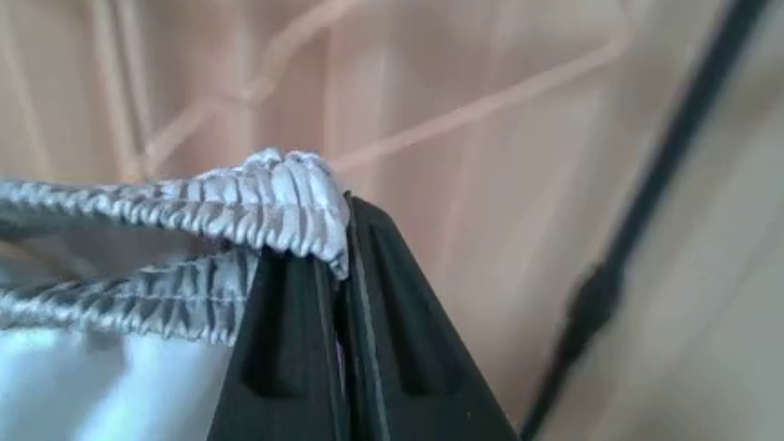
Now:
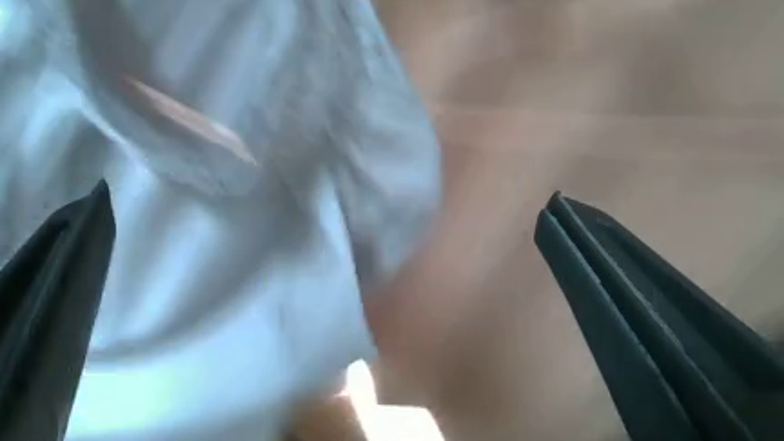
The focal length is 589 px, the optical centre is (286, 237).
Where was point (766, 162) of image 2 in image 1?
[540, 88]
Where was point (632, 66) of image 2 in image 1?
[389, 49]
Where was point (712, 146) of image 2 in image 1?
[491, 91]
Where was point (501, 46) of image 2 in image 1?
[270, 73]
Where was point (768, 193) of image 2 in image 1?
[555, 114]
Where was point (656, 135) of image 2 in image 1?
[440, 100]
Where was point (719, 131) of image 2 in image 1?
[490, 77]
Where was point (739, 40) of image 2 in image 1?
out of view
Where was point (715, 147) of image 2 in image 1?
[494, 92]
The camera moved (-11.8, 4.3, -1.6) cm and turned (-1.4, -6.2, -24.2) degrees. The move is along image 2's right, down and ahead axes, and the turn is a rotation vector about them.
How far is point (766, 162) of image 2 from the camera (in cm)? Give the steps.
Match in image 1: (540, 88)
Lens distortion: too large to triangulate
Depth by eye ≈ 59.9 cm
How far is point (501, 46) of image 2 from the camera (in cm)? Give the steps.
Match in image 1: (270, 73)
Lens distortion: small
Without the rotation = (270, 73) rotated by (1.4, 6.2, 24.2) degrees = (405, 78)
Parallax in x = 405 - 501 = -96 px
Pixels from centre = 405 - 286 = 119 px
Depth = (focal length × move right - pixels from centre × move ahead) / parallax = (589 × (-11.8) - 119 × (-1.6)) / (-96) = (-6950.2 - (-190.4)) / (-96) = -6759.8 / (-96) = 70.4 cm
